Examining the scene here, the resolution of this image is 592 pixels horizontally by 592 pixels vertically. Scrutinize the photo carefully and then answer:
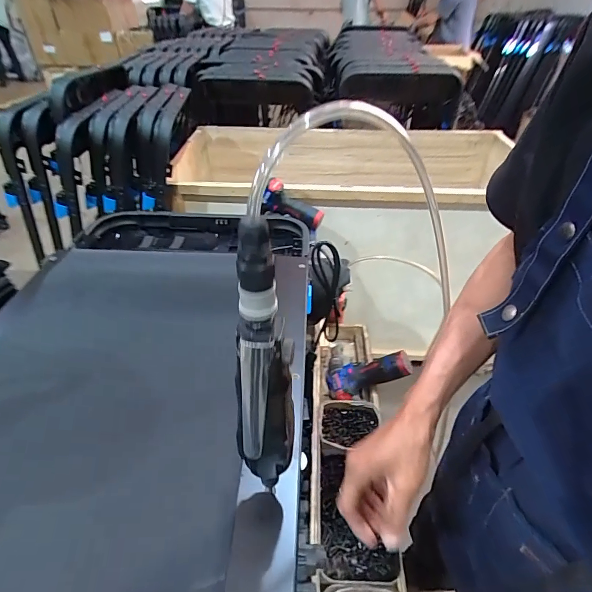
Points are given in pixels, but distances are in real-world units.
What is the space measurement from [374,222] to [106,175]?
2.613 feet

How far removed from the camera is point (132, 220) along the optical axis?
0.87 metres

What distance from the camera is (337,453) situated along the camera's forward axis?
0.74m

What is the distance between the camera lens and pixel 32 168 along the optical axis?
1.09 metres

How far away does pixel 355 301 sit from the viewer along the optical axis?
145.8cm

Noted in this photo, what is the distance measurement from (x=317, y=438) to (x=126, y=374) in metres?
0.39

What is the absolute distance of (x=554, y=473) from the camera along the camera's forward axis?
31.1 centimetres

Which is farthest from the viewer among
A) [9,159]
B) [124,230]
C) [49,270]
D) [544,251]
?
[9,159]

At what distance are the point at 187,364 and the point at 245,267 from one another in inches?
12.98

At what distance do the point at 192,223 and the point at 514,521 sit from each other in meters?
0.77

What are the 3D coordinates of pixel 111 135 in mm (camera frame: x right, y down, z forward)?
(-480, -418, 1012)

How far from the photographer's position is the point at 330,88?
1836mm

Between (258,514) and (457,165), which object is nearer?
(258,514)

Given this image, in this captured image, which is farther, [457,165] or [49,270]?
[457,165]

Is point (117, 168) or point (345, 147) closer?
point (117, 168)

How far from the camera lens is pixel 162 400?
1.612 ft

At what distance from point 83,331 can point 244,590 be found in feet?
1.29

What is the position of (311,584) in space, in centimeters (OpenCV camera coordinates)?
(2.0, 38.5, 51.9)

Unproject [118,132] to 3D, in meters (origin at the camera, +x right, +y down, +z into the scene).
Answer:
(-0.462, -0.426, 1.012)

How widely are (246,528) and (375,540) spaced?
13.8cm

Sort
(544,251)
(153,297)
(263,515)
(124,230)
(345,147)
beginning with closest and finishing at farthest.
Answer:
(544,251)
(263,515)
(153,297)
(124,230)
(345,147)

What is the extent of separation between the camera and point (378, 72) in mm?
1453

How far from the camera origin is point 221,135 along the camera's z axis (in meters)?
1.59
